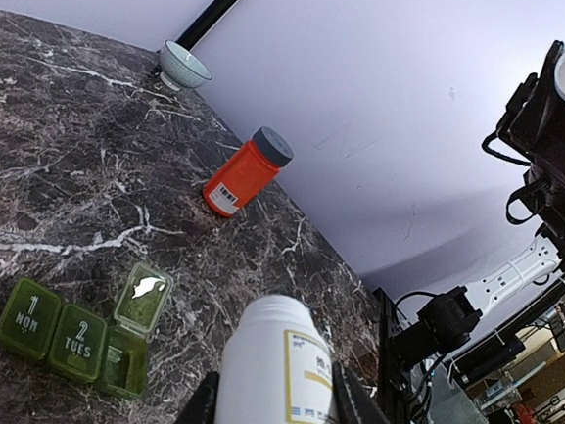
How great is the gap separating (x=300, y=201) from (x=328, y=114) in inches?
7.73

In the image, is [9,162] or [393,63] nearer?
[9,162]

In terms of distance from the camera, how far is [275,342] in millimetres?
85

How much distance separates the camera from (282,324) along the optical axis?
92mm

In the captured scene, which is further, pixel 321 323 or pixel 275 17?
pixel 275 17

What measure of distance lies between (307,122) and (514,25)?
0.515m

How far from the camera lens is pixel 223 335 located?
0.268 meters

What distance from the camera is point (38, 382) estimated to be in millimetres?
127

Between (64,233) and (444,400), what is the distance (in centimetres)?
69.2

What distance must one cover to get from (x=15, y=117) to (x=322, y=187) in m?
0.585

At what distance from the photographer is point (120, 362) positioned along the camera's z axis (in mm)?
164

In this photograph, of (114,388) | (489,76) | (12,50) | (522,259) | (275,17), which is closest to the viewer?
(114,388)

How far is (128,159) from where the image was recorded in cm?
32.5

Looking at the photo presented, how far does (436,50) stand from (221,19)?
492mm

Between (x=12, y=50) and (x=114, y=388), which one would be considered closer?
(x=114, y=388)

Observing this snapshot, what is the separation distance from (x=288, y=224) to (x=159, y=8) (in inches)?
19.66

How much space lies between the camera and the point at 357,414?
0.219ft

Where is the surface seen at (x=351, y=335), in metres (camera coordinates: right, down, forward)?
(0.098, 0.176, 0.451)

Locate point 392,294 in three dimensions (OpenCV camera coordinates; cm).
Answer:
(24.4, 18.3, 70.8)

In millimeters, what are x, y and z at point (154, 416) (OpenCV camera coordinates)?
(-77, 125, 168)

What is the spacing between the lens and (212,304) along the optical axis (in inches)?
11.24

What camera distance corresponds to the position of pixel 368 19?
0.609 meters

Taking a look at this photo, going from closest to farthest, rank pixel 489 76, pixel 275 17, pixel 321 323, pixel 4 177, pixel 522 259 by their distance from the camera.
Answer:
pixel 4 177 → pixel 321 323 → pixel 522 259 → pixel 489 76 → pixel 275 17
